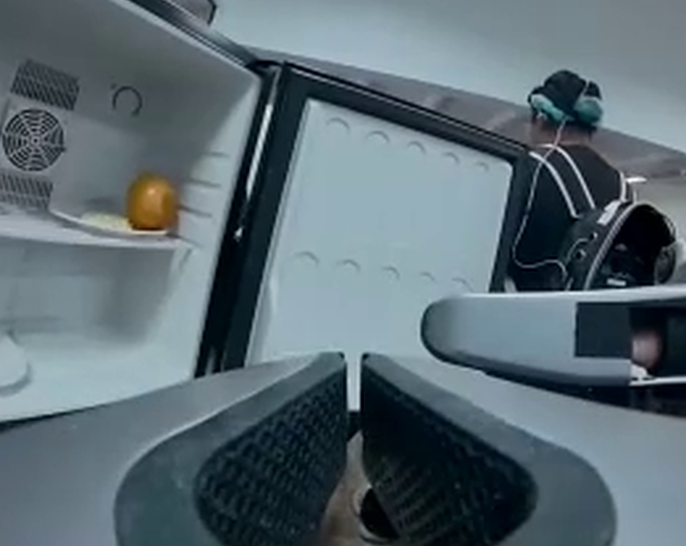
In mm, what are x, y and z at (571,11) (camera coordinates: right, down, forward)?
(1798, -1900, 2324)

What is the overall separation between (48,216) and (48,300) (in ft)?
0.554

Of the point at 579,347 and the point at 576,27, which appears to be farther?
the point at 576,27

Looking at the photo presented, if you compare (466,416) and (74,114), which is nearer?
(466,416)

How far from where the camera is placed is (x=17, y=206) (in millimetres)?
423

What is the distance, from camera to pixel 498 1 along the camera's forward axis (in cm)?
234.5

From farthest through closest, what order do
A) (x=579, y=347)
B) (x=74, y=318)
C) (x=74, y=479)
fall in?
(x=74, y=318), (x=579, y=347), (x=74, y=479)

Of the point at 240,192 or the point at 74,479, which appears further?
the point at 240,192

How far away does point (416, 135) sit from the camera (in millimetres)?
512

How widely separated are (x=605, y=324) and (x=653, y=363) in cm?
2.4

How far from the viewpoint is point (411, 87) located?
2682mm

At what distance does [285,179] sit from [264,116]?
84 millimetres

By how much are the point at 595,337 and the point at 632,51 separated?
3603 mm

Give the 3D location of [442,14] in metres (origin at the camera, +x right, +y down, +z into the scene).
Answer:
(0.744, -1.841, 2.404)

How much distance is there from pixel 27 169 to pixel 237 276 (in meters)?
0.307

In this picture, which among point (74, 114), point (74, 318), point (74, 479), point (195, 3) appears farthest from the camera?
point (195, 3)

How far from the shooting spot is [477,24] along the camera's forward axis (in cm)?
240.7

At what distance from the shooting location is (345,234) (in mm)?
512

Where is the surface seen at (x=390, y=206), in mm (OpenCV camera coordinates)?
(63, -87, 522)

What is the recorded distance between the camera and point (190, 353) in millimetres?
512

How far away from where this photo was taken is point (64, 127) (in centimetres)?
44.1

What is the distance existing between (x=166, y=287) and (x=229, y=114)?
9.79 inches

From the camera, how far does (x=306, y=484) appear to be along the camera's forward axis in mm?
104
